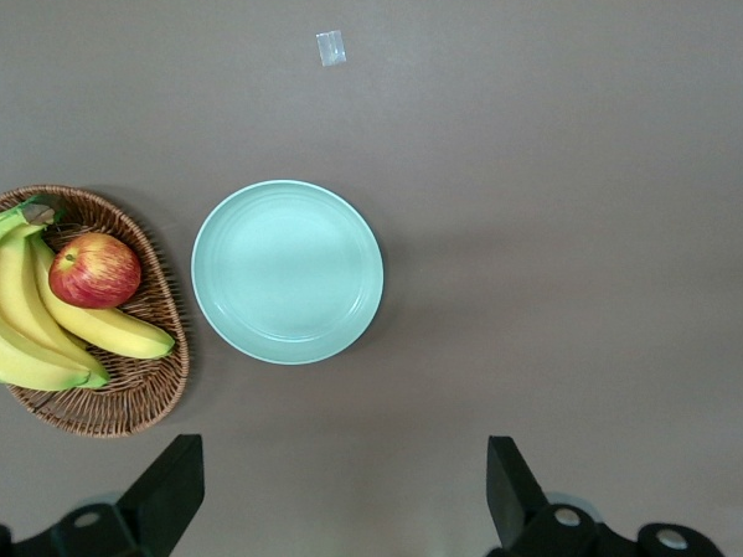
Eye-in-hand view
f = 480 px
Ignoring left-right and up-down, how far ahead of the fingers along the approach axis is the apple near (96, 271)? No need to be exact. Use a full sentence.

The apple near (96, 271) lies ahead of the gripper tips, along the gripper axis, by 29 cm.

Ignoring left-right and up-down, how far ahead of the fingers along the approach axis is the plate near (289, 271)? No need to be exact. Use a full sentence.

The plate near (289, 271) lies ahead of the gripper tips, along the gripper axis, by 36 cm.

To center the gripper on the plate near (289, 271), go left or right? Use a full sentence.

Aligning the TCP with the plate near (289, 271) requires a shift to the left.

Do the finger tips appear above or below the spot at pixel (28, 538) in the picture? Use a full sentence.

The finger tips appear above the spot at pixel (28, 538) in the picture.

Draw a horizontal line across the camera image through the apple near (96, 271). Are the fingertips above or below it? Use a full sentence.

In the camera image, the fingertips are below the apple near (96, 271).

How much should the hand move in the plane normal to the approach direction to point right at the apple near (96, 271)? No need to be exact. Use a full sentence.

To center the apple near (96, 271) on the tool axis, the gripper moves 25 cm to the left and 3 cm up.

